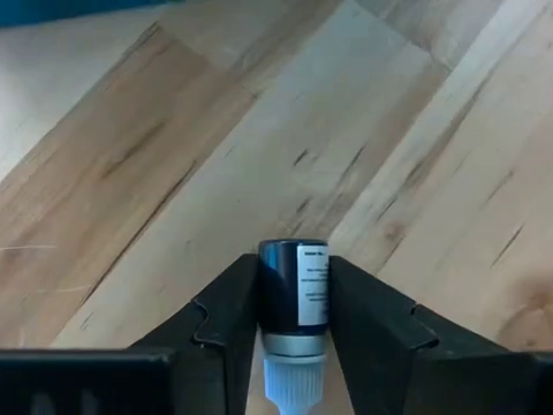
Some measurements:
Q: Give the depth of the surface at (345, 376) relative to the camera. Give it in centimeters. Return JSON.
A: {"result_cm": 9.0}
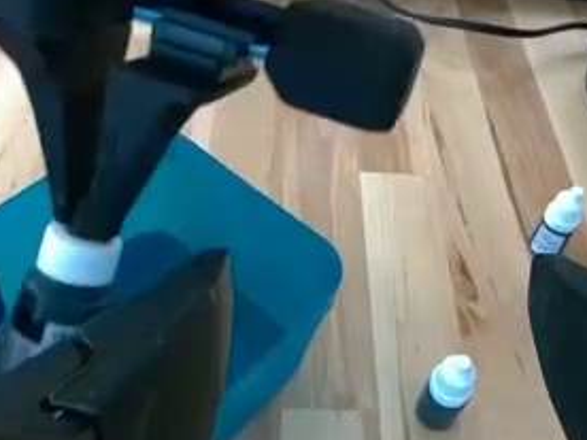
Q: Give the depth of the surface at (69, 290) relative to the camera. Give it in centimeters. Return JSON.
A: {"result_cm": 24.8}
